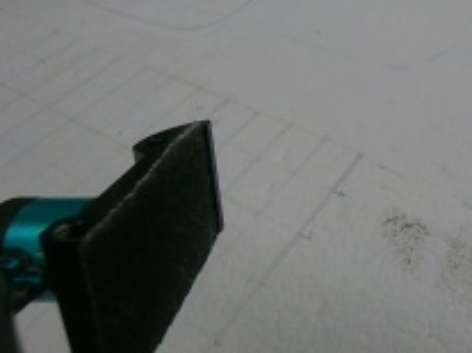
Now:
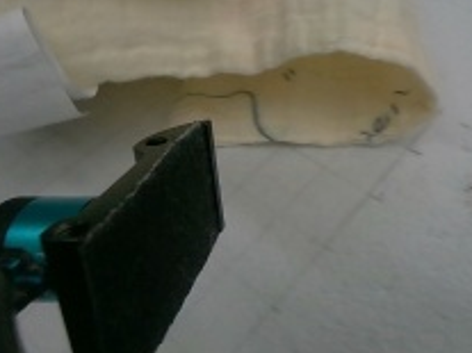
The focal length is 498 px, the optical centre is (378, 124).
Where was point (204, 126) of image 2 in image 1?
on the gripper
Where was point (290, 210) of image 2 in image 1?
[229, 254]
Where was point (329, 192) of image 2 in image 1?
[264, 235]
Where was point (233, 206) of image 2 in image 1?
hidden
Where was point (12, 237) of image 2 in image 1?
on the gripper
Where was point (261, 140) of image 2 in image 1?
hidden
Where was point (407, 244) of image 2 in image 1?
[333, 274]
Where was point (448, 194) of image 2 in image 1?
[368, 228]
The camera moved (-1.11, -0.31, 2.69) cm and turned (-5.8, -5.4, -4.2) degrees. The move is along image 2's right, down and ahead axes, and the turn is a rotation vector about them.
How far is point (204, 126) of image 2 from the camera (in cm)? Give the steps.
Same point in image 1: it moves with the camera, so can't triangulate
Depth by eye: about 9.8 cm
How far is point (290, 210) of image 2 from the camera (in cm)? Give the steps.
Same point in image 1: (229, 254)
Lens distortion: small
With the camera's turn undone = (229, 254) rotated by (5.8, 5.4, 4.2) degrees = (274, 190)
Parallax in y = 190 - 210 = -20 px
Pixels from centre = 190 - 124 = 66 px
Depth = (focal length * move down - pixels from centre * move ahead) / parallax = (498 * (-0.31) - 66 * 2.69) / (-20) = (-154.38 - 177.54) / (-20) = -331.92 / (-20) = 16.6 cm
